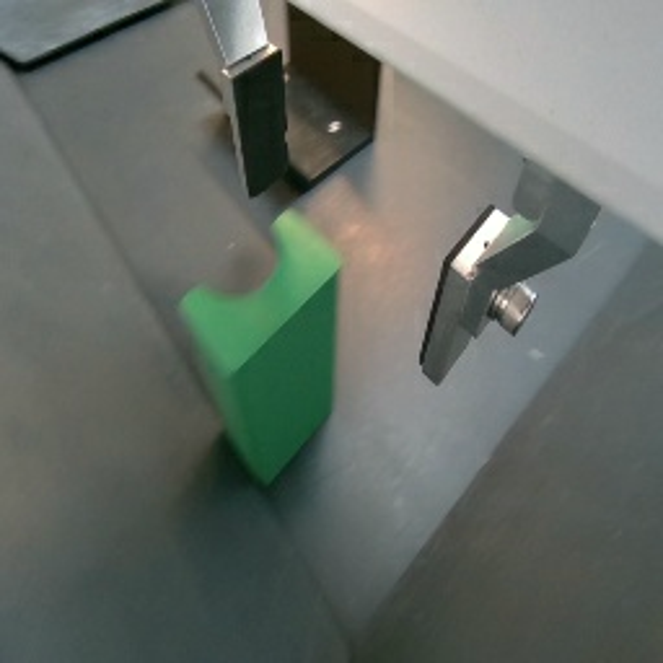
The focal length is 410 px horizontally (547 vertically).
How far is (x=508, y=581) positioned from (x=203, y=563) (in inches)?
5.09

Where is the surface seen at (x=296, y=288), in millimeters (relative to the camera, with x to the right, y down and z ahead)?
(-11, -13, 164)

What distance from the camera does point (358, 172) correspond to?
34.7 centimetres

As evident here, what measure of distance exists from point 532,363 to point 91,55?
0.481 metres

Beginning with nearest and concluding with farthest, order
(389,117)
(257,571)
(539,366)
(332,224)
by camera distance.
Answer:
1. (257,571)
2. (539,366)
3. (332,224)
4. (389,117)

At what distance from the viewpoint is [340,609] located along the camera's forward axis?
8.04 inches

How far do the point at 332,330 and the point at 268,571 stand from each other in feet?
0.295

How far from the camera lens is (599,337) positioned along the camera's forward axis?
0.825 feet

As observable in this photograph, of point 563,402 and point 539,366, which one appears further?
point 539,366

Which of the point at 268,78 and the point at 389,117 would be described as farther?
the point at 389,117

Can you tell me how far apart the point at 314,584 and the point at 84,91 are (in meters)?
0.410

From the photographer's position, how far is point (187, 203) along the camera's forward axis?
330 mm

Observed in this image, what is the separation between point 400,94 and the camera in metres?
0.395

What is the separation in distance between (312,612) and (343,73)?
316 millimetres

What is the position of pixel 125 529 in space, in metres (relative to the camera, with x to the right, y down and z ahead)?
(-0.080, 0.060, 0.161)

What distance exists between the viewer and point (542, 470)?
0.660ft

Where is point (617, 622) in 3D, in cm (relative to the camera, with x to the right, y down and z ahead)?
(10.0, 7.4, 13.6)

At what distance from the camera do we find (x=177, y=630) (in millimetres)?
148

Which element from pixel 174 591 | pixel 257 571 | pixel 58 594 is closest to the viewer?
pixel 58 594

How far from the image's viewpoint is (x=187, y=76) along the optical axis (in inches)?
16.14

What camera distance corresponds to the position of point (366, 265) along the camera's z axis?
302 millimetres

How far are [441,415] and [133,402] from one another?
0.579ft
